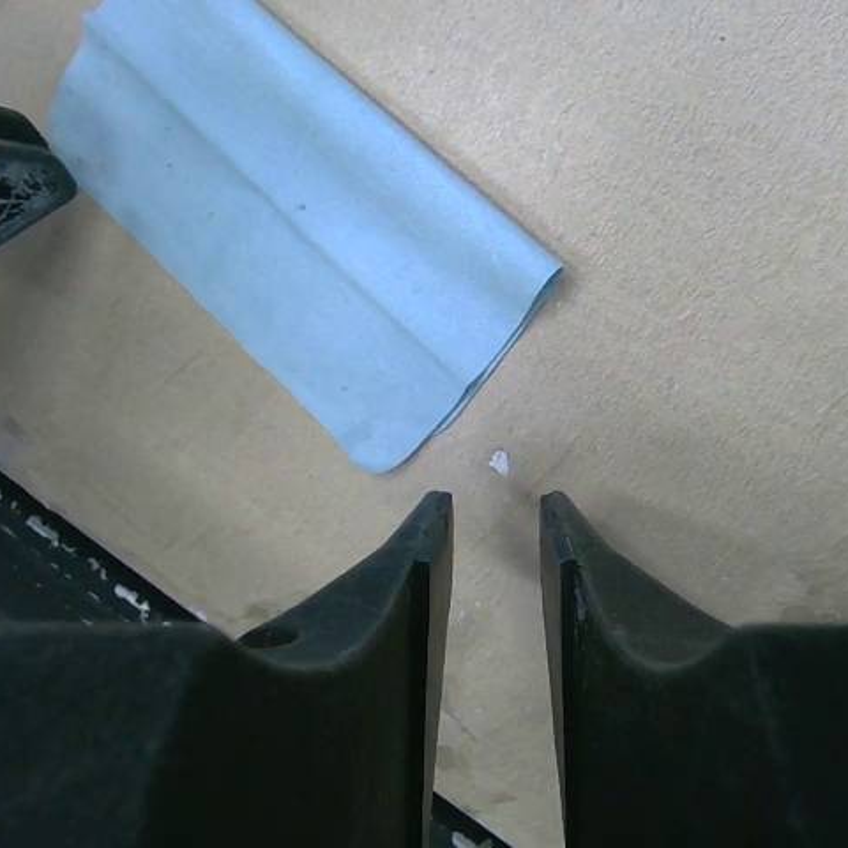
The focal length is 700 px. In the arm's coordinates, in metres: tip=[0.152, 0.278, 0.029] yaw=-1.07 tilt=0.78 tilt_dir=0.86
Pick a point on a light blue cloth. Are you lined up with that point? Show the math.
Light blue cloth: pixel (357, 265)
Going straight down, the gripper lands at: (522, 485)
Error right in the picture: about -0.040 m
Error up in the picture: about 0.052 m
Picture right, in the arm's axes = (cos(yaw), sin(yaw)) = (cos(-1.07), sin(-1.07)) = (0.480, -0.877)
Picture up, in the arm's axes = (-sin(yaw), cos(yaw)) = (0.877, 0.480)
Move = error right * picture right + error up * picture up = -0.040 * (0.480, -0.877) + 0.052 * (0.877, 0.480) = (0.026, 0.060) m
New position = tip + move = (0.152, 0.278) + (0.026, 0.060) = (0.178, 0.338) m
Length of the move = sqrt(0.026^2 + 0.060^2) = 0.065 m
Lined up (within 0.02 m)? 0.065 >= 0.02, so no
